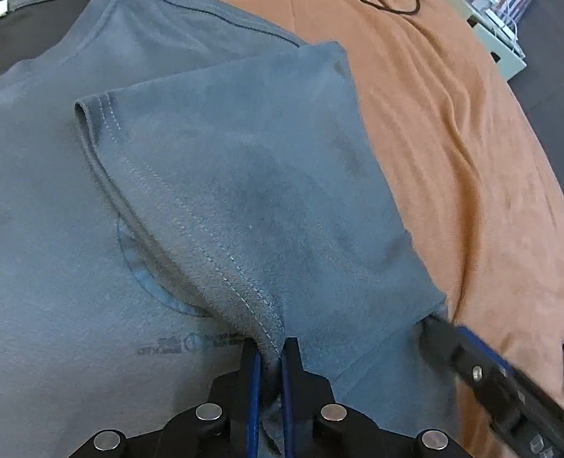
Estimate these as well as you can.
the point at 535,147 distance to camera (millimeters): 382
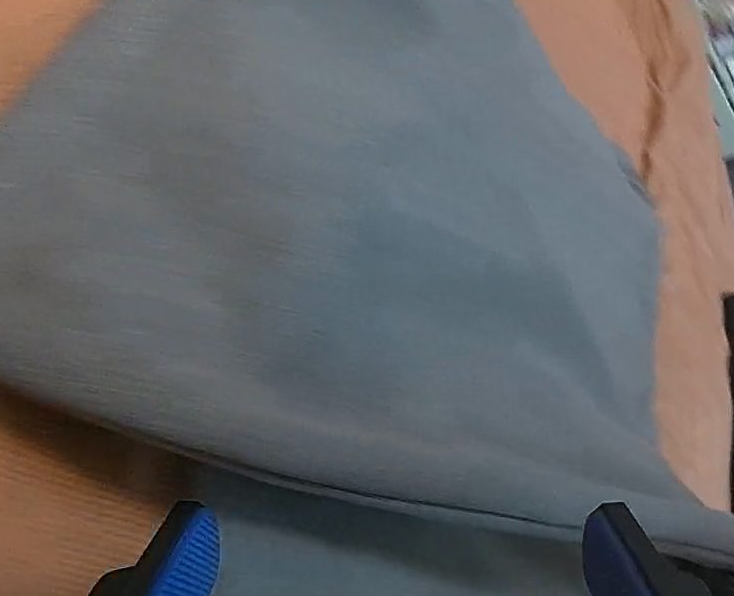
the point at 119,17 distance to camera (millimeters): 142
